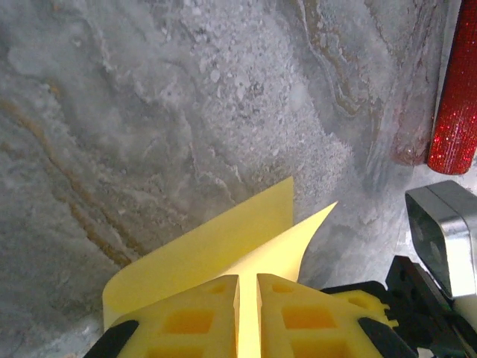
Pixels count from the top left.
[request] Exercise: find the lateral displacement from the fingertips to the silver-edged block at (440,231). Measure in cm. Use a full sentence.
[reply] The horizontal offset in the image from the tool tip to the silver-edged block at (440,231) is 8.3 cm to the right.
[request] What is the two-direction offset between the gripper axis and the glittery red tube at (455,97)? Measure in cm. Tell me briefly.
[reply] Move 19.4 cm to the right and 2.5 cm up.
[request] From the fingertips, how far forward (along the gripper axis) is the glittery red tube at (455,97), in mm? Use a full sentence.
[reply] The gripper's remaining advance to be level with the glittery red tube at (455,97) is 208 mm.
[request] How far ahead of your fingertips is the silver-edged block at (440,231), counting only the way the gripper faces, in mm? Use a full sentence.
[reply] For the fingertips to be even with the silver-edged block at (440,231), the arm must advance 34 mm.
